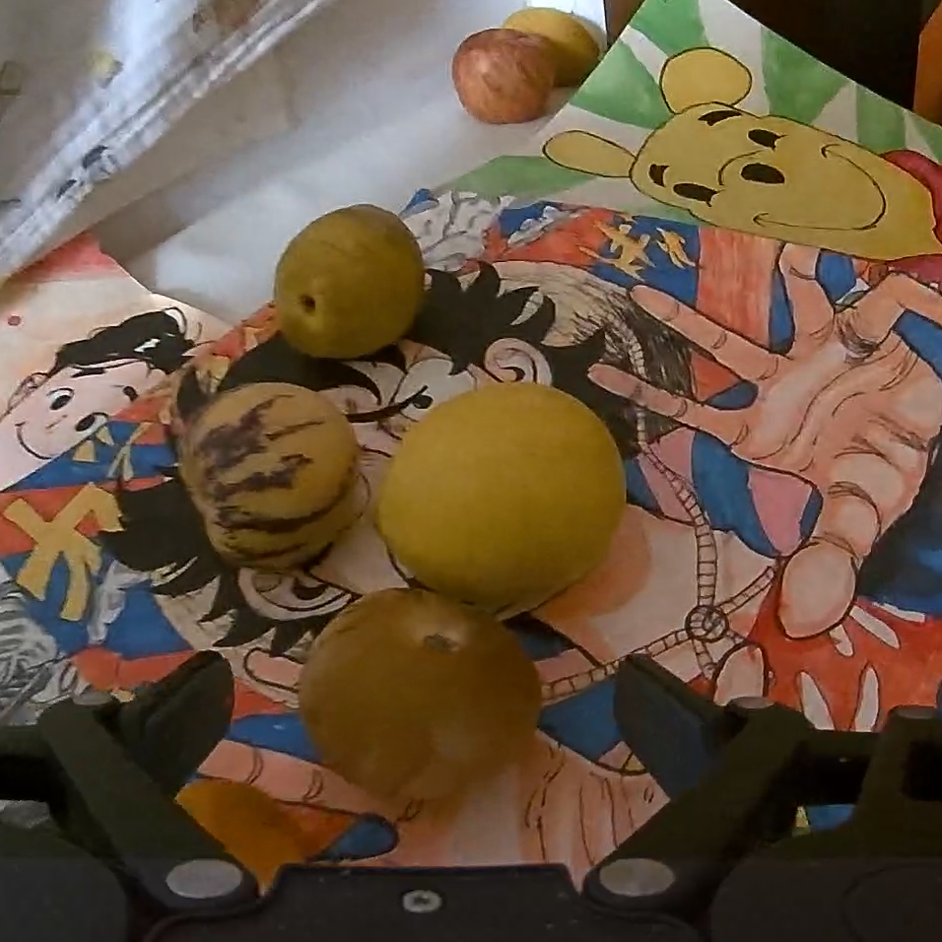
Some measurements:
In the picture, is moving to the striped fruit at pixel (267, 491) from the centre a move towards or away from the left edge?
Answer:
towards
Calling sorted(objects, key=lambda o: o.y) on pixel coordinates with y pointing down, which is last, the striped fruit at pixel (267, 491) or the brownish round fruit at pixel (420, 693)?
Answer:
the brownish round fruit
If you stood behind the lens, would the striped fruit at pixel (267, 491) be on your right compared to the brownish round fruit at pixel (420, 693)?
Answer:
no
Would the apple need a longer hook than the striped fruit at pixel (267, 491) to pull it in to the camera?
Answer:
yes
